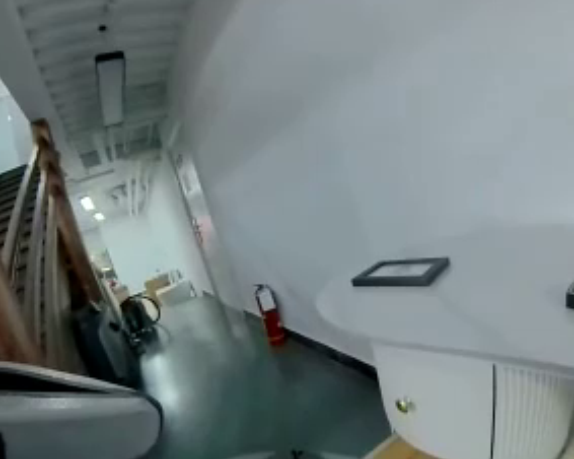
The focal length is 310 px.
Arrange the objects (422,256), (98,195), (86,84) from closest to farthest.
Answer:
(422,256)
(86,84)
(98,195)

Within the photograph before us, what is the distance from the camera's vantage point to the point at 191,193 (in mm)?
3444

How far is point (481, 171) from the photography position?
0.742 meters

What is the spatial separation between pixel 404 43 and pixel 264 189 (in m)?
1.179

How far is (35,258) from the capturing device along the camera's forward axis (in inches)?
49.27

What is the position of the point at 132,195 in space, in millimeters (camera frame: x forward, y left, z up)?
(4575, 2348, 579)

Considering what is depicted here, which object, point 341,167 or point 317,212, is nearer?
point 341,167

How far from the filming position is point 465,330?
11.71 inches

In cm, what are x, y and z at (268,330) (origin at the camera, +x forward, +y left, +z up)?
(214.8, 14.0, -72.5)

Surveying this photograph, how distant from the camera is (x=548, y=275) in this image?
14.08 inches

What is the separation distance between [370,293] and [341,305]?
59 millimetres

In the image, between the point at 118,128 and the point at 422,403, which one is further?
the point at 118,128

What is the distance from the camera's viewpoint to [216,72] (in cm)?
204.0

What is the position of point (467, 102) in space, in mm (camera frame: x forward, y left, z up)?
(734, -458, 351)

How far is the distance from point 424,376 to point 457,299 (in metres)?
0.124

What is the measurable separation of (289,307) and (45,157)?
2.435m

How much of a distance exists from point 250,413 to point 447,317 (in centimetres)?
141.7

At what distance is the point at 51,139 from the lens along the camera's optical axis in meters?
2.504

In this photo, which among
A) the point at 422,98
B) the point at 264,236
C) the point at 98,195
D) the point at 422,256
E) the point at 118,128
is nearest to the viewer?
the point at 422,256

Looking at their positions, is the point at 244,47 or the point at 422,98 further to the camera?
the point at 244,47

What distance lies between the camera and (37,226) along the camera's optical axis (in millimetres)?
1494

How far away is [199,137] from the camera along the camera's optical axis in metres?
2.679

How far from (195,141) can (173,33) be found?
93.2 cm
